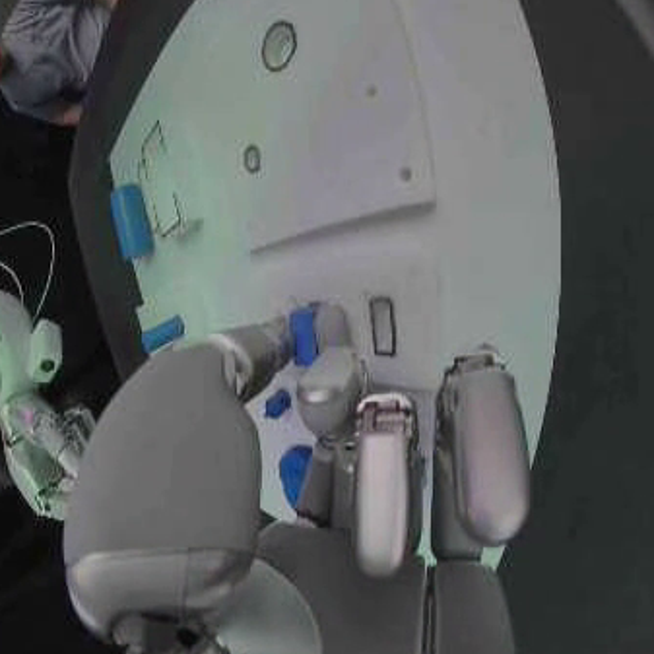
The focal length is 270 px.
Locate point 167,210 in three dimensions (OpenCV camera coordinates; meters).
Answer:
(-0.117, -0.075, 0.172)

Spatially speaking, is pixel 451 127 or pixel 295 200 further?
pixel 295 200

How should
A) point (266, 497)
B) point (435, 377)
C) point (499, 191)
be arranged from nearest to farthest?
point (499, 191)
point (435, 377)
point (266, 497)

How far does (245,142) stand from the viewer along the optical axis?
13.6cm

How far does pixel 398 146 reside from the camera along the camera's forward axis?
99 millimetres

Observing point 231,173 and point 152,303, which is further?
point 152,303

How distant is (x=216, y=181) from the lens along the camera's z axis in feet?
0.524

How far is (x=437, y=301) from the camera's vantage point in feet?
0.369

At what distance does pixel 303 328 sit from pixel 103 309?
0.533 m

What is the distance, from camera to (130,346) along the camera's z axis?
1.233 feet

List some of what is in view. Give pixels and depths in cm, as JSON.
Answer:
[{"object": "board", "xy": [381, 101], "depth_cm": 9.7}]

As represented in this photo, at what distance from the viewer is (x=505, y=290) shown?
0.098 m

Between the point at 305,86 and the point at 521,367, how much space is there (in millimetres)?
140

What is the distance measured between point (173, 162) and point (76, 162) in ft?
1.345

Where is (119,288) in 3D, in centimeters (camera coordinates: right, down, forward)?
(-31.9, -6.0, 33.0)

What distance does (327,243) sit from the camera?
136mm

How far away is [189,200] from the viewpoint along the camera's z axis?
16.9 centimetres

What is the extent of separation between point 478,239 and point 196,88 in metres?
0.184
